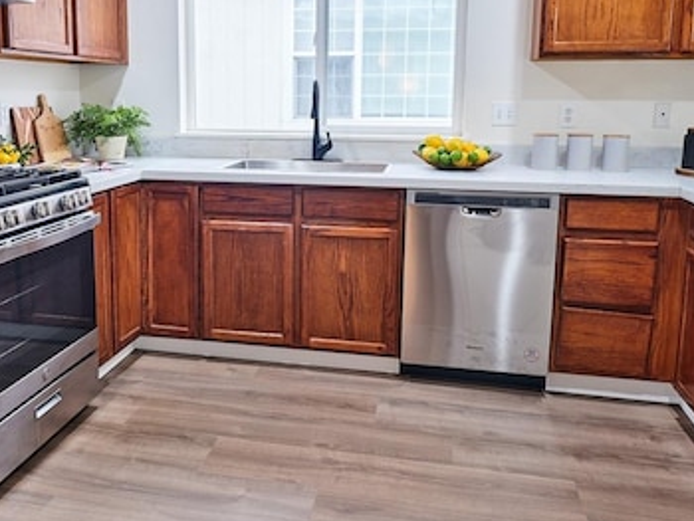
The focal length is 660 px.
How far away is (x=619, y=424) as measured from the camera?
2.79 metres

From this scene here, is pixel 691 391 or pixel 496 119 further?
pixel 496 119

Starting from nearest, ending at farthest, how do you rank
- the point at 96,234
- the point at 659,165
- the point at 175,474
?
the point at 175,474 → the point at 96,234 → the point at 659,165

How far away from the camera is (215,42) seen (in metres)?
3.60

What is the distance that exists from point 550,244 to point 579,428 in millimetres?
730

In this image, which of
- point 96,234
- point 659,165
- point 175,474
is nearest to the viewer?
point 175,474

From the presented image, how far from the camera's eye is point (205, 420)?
2621mm

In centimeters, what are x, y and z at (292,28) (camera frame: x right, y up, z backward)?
(-31, 129, -355)

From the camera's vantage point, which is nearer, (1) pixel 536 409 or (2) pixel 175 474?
(2) pixel 175 474

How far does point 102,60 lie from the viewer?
3.24 meters

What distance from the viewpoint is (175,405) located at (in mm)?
2734

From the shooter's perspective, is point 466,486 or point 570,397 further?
point 570,397

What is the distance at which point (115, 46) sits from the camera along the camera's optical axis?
133 inches

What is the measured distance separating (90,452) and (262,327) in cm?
104

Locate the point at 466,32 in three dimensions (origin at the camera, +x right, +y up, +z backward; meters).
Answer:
(0.60, 1.15, -3.33)

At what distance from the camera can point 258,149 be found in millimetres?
3563

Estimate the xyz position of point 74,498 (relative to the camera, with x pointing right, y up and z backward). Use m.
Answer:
(-0.87, -0.75, -2.08)

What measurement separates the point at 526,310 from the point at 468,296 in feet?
0.80

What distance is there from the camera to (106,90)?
3587 mm

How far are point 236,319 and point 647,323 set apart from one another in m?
1.77

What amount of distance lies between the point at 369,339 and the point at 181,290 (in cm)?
93

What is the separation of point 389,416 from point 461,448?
32 centimetres

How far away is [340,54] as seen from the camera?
3.53 m
